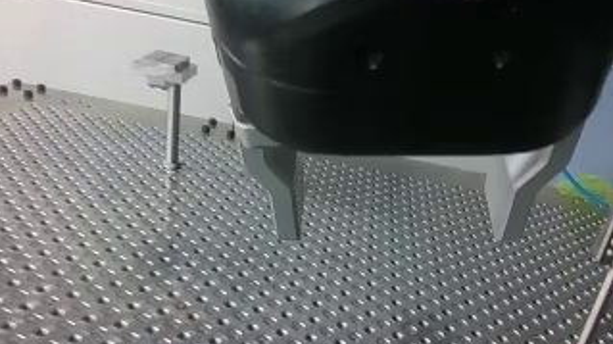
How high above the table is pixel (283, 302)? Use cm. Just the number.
0.0
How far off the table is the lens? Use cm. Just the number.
25.4
